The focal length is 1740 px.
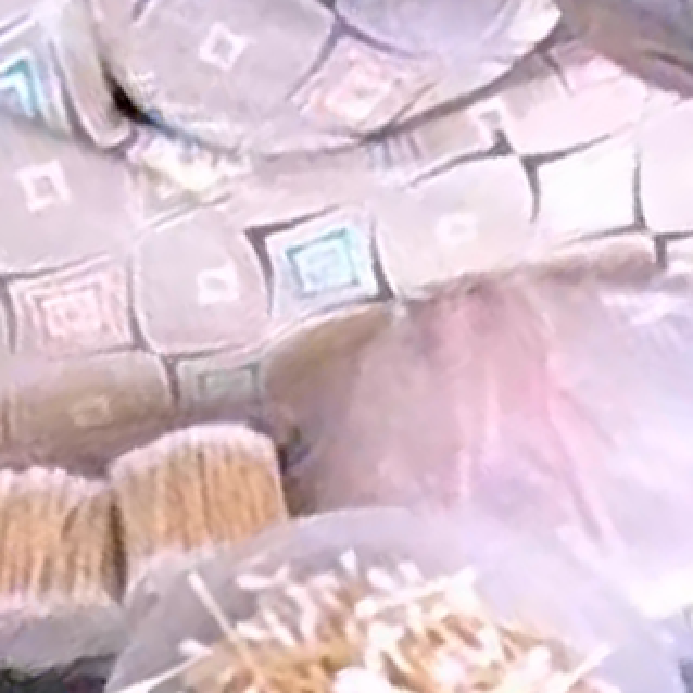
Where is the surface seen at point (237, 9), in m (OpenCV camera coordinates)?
(-0.035, -0.107, 0.568)

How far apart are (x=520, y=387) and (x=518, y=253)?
77 mm

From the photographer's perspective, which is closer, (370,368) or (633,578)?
(633,578)

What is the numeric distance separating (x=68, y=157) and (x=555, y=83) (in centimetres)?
17.2

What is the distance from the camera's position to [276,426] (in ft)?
2.189

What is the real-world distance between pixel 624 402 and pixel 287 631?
16.9 centimetres

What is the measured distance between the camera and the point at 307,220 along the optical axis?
2.066 feet

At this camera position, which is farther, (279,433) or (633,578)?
(279,433)

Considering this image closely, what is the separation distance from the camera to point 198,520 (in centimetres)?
60.2

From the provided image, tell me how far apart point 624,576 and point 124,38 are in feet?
0.800

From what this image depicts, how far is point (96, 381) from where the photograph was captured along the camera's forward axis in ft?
2.094

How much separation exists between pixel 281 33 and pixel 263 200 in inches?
2.53

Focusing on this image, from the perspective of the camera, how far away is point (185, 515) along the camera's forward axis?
1.983 ft

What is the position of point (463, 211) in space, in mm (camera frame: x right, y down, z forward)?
(43, -50, 648)

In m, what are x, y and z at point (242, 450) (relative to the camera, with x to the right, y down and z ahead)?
(-0.038, 0.038, 0.631)

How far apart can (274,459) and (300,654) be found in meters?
0.141

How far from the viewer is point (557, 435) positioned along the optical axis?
1.986 feet

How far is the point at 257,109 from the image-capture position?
59.4cm

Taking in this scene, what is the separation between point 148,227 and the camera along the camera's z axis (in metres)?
0.606

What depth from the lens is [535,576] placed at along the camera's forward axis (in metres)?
0.544
